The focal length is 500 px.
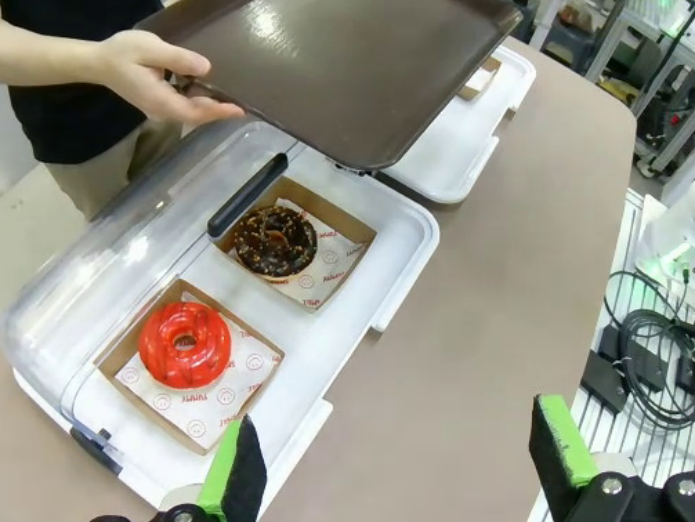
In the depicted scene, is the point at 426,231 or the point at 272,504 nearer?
the point at 272,504

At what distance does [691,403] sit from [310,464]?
0.681 m

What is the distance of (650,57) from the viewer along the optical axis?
227.3 centimetres

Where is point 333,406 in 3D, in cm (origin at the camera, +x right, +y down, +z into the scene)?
(-1.4, 14.9, 49.8)

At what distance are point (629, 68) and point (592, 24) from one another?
486 mm

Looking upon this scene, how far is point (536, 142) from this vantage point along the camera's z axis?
0.781 metres

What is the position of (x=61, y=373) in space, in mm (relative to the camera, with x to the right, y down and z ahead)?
(-296, 115, 452)

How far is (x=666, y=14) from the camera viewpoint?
1607mm

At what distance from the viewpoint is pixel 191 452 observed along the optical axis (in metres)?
0.437

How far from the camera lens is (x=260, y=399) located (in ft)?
1.576

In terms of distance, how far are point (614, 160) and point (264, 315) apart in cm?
67.6

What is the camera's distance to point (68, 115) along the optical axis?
0.601m

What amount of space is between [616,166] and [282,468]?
0.747 m

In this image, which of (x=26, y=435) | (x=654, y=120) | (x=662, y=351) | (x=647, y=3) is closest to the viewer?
(x=26, y=435)

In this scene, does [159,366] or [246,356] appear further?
[246,356]

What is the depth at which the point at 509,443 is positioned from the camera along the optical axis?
50.7 centimetres

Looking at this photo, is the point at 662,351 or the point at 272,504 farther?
the point at 662,351

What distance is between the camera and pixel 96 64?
1.221ft

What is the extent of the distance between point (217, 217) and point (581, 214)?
1.905 ft

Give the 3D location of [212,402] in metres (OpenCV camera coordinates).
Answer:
(-0.134, 0.139, 0.469)

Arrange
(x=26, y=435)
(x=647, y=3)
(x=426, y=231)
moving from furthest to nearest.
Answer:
(x=647, y=3)
(x=426, y=231)
(x=26, y=435)

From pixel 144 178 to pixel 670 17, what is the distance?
2.102 meters

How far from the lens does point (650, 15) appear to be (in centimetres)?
155.4
